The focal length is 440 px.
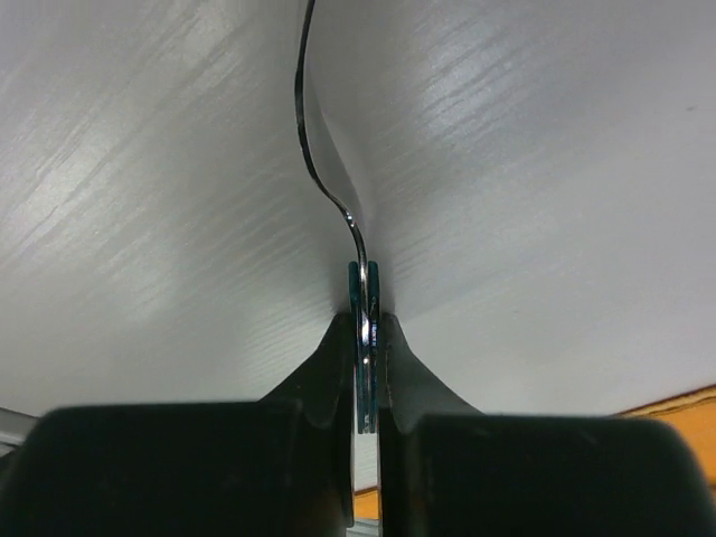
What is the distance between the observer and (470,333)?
0.520ft

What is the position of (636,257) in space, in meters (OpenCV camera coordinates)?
(0.082, -0.003, 0.131)

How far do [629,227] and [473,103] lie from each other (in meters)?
0.064

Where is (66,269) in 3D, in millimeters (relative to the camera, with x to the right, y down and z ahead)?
(-84, 0, 123)

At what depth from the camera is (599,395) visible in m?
0.204

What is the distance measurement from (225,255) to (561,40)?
9.4 centimetres

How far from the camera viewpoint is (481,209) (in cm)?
11.3

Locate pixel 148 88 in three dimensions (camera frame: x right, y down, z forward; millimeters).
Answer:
(-42, -35, 85)

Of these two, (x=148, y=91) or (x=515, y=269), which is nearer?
(x=148, y=91)

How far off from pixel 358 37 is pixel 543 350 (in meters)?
0.137

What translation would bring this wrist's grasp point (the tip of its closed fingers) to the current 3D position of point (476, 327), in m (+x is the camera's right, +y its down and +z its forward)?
(0.039, 0.001, 0.006)

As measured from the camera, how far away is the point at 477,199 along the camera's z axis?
0.361 ft

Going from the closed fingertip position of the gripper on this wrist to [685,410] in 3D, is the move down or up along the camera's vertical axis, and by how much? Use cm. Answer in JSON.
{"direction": "down", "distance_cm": 5.1}

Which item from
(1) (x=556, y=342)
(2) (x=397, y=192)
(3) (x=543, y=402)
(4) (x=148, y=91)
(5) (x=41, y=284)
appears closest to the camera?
(4) (x=148, y=91)

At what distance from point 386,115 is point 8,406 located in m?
0.206

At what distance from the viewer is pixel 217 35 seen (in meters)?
0.078

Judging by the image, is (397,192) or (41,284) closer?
(397,192)

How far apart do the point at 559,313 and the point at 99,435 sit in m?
0.148

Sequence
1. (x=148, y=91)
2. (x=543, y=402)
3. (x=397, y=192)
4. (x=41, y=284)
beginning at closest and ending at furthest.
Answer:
(x=148, y=91) < (x=397, y=192) < (x=41, y=284) < (x=543, y=402)

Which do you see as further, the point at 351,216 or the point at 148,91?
the point at 351,216

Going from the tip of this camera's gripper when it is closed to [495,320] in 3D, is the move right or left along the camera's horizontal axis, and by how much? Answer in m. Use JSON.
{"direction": "right", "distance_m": 0.045}

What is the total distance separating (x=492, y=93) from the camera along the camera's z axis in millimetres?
89

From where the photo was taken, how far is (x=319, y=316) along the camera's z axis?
0.145m

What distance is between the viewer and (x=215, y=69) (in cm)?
8.3

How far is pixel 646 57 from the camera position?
8.5cm

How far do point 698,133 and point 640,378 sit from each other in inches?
5.24

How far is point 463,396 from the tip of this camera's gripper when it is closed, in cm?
7.7
